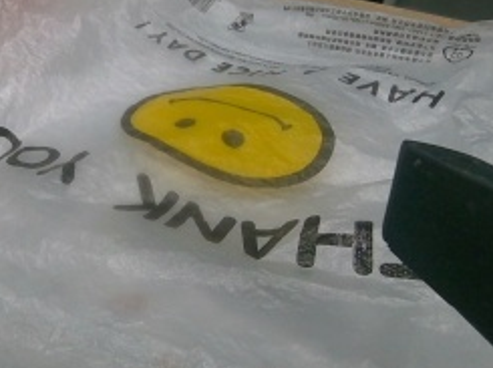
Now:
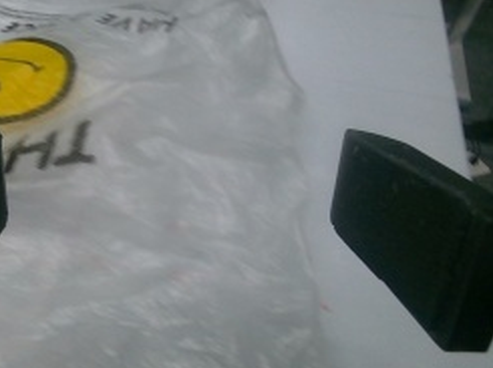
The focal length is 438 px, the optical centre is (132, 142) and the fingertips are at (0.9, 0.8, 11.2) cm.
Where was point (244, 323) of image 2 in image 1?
out of view
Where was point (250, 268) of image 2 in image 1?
out of view
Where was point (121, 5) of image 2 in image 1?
[359, 64]
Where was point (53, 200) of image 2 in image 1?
[325, 309]
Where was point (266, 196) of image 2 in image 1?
out of view
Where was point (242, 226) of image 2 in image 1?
out of view
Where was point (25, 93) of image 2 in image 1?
[274, 154]
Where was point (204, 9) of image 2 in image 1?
[479, 86]
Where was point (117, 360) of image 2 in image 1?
out of view
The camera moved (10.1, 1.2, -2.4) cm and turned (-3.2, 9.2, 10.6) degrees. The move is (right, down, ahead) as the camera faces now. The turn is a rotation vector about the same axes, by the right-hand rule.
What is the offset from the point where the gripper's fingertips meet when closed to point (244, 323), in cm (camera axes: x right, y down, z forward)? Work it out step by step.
Same point in image 1: out of view, so can't triangulate
Estimated depth ≈ 15.6 cm
Right of the camera = (x - centre x) · depth / focal length = (244 - 132) · 15.6 / 438 = 4.0 cm
Down from the camera = (y - centre y) · depth / focal length = (323 - 142) · 15.6 / 438 = 6.4 cm
From the fingertips = (right, down, depth) - fingertips = (4.0, 6.4, 15.6) - (0.9, 0.8, 11.2) = (3.1, 5.6, 4.4) cm
Between the fingers? no
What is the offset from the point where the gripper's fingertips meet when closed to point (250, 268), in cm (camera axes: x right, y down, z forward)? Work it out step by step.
Same point in image 1: out of view, so can't triangulate
Estimated depth ≈ 17.3 cm
Right of the camera = (x - centre x) · depth / focal length = (250 - 132) · 17.3 / 438 = 4.7 cm
Down from the camera = (y - centre y) · depth / focal length = (268 - 142) · 17.3 / 438 = 5.0 cm
From the fingertips = (right, down, depth) - fingertips = (4.7, 5.0, 17.3) - (0.9, 0.8, 11.2) = (3.8, 4.2, 6.1) cm
Between the fingers? no
